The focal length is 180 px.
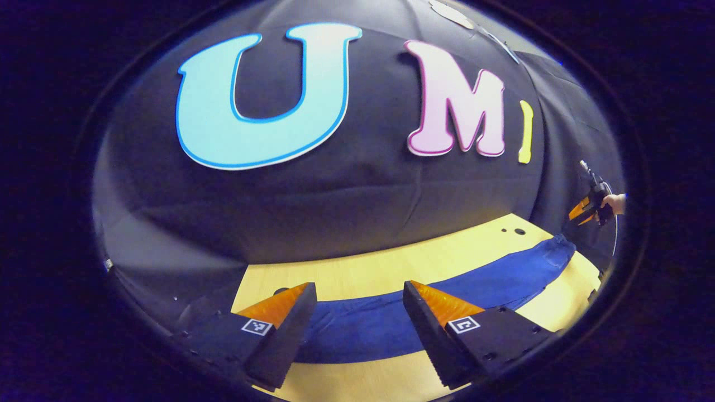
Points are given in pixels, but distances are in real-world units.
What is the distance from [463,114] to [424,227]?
13.77 inches

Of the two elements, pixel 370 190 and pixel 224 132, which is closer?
pixel 224 132

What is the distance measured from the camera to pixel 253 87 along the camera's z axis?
19.3cm

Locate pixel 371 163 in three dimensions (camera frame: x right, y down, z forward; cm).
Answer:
(2.7, -8.6, 32.5)

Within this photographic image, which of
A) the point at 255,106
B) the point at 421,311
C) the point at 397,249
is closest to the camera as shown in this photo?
the point at 421,311

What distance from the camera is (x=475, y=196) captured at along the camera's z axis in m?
0.46

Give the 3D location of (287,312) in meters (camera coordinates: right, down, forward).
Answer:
(-0.045, 0.080, 0.090)

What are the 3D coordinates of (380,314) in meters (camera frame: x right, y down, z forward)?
(0.049, 0.257, 0.300)

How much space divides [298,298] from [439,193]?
40.4cm

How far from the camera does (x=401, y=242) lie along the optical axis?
48.4 centimetres

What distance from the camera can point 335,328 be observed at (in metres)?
0.27

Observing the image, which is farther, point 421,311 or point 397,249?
point 397,249

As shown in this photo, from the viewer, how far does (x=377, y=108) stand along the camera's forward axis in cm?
26.8

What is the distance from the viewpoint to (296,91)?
0.22 meters

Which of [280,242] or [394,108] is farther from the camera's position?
[280,242]

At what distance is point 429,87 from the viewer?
25.1 cm

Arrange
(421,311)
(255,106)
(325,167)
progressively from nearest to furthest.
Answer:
(421,311)
(255,106)
(325,167)

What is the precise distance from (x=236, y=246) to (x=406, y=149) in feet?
1.56

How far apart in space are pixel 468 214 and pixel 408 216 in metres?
0.25

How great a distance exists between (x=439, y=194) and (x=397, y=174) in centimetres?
14.5

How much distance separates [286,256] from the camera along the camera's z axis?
0.43m

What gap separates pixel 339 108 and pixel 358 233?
1.030 ft

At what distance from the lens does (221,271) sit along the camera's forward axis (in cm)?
38.0
